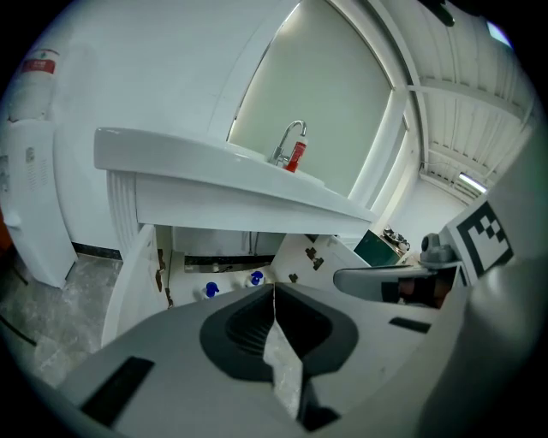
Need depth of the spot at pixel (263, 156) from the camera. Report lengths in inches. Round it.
26 inches.

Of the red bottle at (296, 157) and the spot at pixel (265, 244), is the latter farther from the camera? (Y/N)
Y.

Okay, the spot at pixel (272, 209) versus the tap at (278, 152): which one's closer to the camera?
The spot at pixel (272, 209).

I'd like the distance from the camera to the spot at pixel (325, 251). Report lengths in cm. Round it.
50 centimetres.

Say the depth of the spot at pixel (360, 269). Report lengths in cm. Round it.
11 centimetres.

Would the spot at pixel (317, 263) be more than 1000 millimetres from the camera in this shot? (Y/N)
N.

